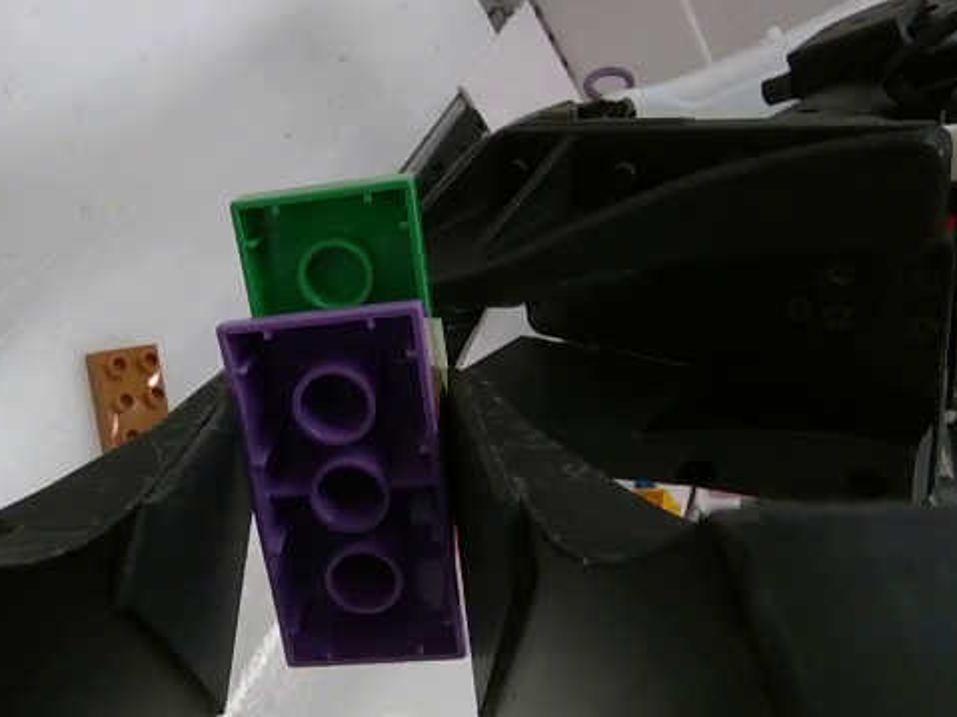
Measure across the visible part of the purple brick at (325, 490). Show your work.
Real size ≈ 3.2 cm
Endpoints: (254, 499), (442, 477)
Size in pixels = √((442 − 254)² + (499 − 477)²) = 189 px
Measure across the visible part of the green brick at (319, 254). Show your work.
Real size ≈ 3.1 cm
Endpoints: (243, 265), (421, 240)
Size in pixels = √((421 − 243)² + (265 − 240)²) = 180 px
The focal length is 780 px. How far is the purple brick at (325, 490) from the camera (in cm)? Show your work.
Distance = focal length × real size ÷ size in pixels = 780 × 3.2 ÷ 189 = 13.2 cm
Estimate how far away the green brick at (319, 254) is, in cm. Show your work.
Distance = focal length × real size ÷ size in pixels = 780 × 3.1 ÷ 180 = 13.4 cm
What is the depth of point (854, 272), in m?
0.16
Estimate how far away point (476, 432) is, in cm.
11.1
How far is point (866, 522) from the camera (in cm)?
3.3
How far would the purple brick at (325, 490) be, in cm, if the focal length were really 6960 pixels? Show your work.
Distance = focal length × real size ÷ size in pixels = 6960 × 3.2 ÷ 189 = 117.8 cm
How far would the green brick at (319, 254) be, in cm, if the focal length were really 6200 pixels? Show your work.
Distance = focal length × real size ÷ size in pixels = 6200 × 3.1 ÷ 180 = 106.8 cm
